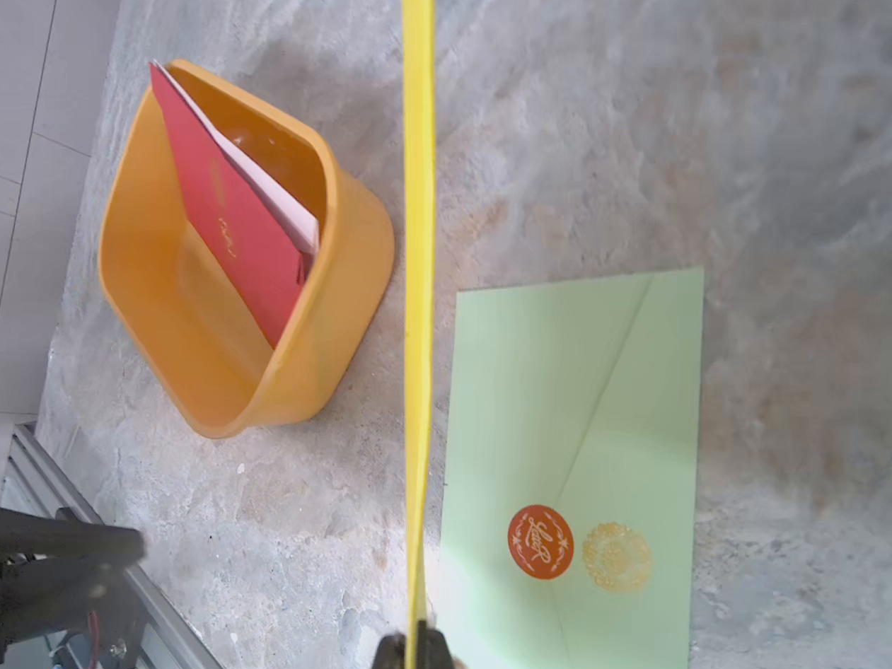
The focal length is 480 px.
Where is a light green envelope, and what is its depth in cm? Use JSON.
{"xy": [576, 368], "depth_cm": 21.4}
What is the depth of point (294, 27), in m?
0.357
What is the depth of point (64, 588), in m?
0.199
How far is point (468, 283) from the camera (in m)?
0.250
